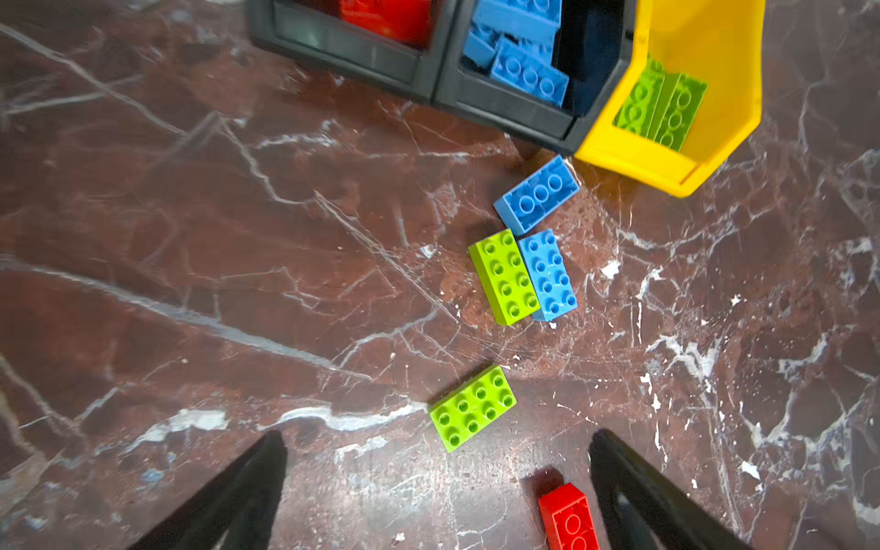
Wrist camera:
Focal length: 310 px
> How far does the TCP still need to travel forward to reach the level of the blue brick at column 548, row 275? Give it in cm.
15.6
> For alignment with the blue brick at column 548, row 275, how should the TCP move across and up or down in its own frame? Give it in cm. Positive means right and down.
(8.8, 2.4)
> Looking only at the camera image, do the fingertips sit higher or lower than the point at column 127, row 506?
Higher
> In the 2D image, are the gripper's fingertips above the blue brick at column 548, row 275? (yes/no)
No
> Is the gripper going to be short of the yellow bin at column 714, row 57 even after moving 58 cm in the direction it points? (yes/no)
No
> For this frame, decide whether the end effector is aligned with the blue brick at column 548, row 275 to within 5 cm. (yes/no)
No
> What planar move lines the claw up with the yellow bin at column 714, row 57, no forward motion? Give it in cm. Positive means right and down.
(24.1, -12.4)
